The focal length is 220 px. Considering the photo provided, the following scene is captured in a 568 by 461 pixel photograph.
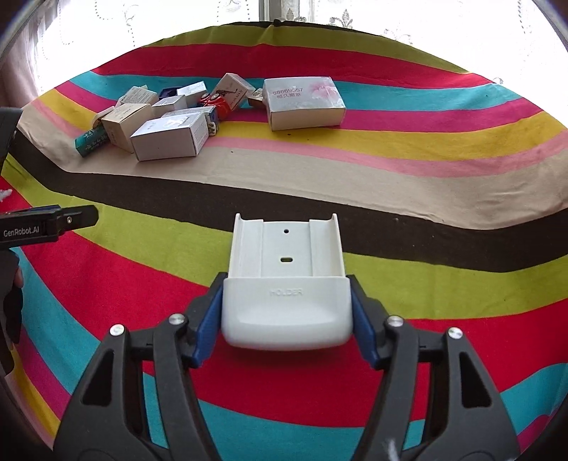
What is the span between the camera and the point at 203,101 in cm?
24.3

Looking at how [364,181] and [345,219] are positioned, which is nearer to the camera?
[345,219]

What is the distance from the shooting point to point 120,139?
21.1 centimetres

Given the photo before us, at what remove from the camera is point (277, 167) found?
7.50 inches

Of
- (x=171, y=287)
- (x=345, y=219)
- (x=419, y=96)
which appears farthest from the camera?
(x=419, y=96)

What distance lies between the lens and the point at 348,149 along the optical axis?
211 millimetres

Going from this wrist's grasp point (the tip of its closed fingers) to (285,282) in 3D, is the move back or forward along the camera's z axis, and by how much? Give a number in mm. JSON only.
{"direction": "back", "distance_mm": 35}

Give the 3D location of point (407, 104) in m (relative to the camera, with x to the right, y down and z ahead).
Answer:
(0.162, -0.157, 0.232)

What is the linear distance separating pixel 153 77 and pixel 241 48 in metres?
0.175

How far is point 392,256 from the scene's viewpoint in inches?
5.25

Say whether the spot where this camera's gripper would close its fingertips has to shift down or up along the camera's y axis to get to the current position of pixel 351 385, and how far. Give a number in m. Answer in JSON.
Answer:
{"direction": "down", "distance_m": 0.047}

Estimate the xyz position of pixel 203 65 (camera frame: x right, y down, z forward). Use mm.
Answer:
(-140, -261, 278)

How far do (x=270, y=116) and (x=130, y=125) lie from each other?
174 mm

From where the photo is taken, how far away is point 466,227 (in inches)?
5.81

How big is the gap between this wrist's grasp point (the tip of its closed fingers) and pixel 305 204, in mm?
60

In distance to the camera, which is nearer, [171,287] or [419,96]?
[171,287]

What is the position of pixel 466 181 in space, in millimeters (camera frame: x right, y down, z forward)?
(184, -41, 166)

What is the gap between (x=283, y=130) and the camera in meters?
0.236

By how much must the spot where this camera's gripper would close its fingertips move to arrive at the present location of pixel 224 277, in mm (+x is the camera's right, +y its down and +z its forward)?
(-33, -7, -23)

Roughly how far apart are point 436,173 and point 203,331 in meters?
0.235

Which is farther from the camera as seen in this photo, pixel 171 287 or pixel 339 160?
pixel 339 160

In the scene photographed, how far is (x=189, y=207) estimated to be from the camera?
15.9 centimetres

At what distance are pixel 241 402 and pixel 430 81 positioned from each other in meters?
0.424

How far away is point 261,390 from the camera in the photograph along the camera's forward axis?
0.275 ft

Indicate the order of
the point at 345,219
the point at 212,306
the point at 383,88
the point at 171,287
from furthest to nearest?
the point at 383,88 → the point at 345,219 → the point at 171,287 → the point at 212,306

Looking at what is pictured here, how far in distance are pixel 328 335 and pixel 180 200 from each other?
14.8 cm

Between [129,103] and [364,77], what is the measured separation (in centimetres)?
36.5
